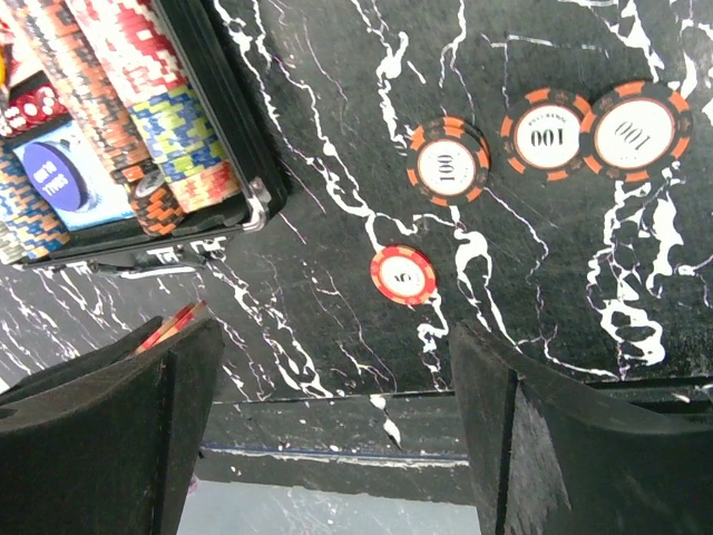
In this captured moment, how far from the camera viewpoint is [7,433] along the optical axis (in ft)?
0.197

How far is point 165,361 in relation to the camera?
107 millimetres

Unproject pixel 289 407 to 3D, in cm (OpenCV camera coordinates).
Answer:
(-5.9, 12.3, 42.5)

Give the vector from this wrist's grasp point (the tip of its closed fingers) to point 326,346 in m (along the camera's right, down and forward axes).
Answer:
(-0.014, 0.038, 0.202)

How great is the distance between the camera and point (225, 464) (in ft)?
1.768

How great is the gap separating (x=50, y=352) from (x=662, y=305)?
0.628 meters

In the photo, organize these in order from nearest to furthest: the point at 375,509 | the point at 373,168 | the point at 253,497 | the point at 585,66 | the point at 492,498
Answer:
the point at 492,498, the point at 585,66, the point at 373,168, the point at 375,509, the point at 253,497

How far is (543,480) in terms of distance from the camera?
78 mm

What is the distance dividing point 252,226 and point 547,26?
0.169 metres

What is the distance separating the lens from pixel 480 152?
218 millimetres

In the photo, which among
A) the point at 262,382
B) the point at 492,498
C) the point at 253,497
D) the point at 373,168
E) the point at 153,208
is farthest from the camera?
the point at 253,497

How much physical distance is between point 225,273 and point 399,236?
14.6 centimetres

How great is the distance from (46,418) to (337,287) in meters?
0.244

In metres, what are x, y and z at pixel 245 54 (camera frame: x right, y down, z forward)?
(-0.057, -0.109, 0.248)

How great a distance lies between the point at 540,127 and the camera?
20.5 cm

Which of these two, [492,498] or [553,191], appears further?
[553,191]

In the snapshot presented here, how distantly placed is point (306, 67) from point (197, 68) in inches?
2.04

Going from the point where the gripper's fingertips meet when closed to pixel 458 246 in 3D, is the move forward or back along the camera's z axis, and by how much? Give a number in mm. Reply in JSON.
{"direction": "forward", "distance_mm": 110}

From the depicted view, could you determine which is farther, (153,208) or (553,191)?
(153,208)

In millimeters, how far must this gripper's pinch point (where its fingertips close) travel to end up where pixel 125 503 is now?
75

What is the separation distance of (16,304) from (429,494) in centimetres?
49.0

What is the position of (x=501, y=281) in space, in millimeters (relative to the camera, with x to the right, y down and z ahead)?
(78, 8, 259)

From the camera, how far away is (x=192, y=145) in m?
0.242

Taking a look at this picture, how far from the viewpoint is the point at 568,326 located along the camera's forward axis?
0.256 m

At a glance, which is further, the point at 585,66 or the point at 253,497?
the point at 253,497

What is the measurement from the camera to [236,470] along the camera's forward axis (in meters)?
0.536

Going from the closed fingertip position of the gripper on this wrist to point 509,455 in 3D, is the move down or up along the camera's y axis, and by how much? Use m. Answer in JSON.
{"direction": "down", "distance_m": 0.018}
